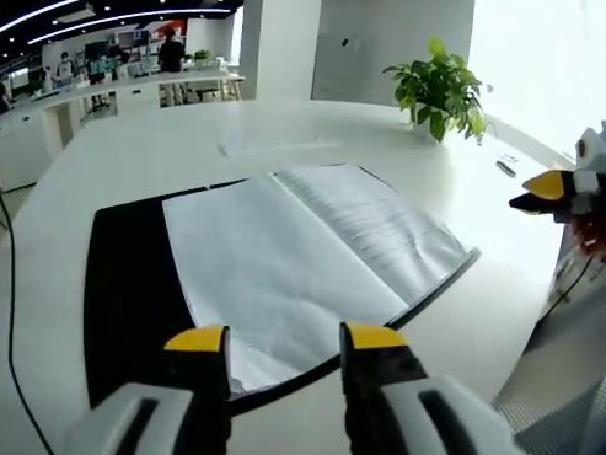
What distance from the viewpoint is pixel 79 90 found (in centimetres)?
174.3

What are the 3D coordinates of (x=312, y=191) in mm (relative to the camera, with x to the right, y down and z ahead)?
(15, -55, 389)

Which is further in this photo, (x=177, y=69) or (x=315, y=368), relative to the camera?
(x=177, y=69)

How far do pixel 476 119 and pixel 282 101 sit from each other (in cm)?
81.6

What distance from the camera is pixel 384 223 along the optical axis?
1.138 feet

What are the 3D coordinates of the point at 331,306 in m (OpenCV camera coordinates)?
(0.027, 0.074, 0.233)

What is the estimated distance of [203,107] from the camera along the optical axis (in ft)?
2.801

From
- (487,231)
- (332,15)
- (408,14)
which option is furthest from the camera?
(332,15)

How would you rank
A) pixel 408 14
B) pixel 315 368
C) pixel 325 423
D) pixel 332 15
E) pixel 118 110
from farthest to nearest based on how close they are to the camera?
pixel 332 15
pixel 408 14
pixel 118 110
pixel 315 368
pixel 325 423

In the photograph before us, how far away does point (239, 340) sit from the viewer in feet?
0.649

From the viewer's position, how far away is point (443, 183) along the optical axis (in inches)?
20.66

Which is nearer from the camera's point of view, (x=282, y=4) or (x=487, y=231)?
(x=487, y=231)

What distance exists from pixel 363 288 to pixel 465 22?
2.881 meters

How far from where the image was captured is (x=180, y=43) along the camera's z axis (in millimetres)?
3145

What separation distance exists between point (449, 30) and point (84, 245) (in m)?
3.074

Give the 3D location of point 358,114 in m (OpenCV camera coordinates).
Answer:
(0.241, -0.470, 1.006)

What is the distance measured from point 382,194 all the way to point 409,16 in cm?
299.0

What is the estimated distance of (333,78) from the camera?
3.189 meters

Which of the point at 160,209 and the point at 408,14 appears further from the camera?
the point at 408,14

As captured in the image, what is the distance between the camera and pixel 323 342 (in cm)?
20.4

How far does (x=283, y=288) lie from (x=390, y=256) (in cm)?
13.3

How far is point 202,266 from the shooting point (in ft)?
0.843

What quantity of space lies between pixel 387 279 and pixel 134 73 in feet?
11.777
